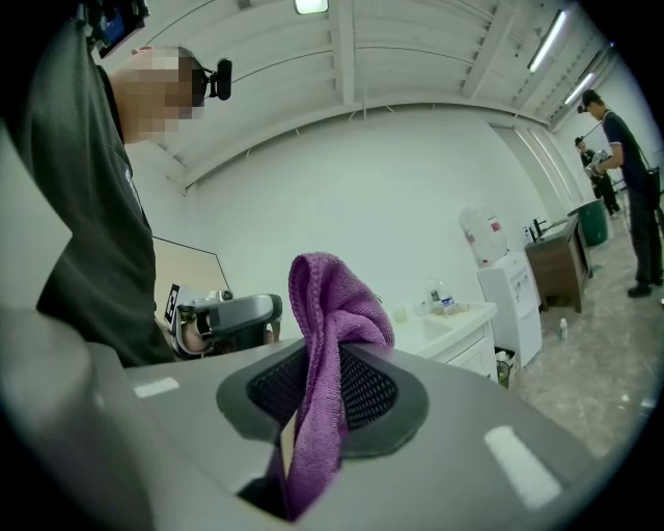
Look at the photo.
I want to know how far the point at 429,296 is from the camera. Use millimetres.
950 millimetres.
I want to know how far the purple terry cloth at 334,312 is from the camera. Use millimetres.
94 millimetres.
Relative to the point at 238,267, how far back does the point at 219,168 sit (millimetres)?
226 millimetres.
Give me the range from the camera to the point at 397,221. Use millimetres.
1139 millimetres.
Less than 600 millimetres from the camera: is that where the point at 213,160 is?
No.
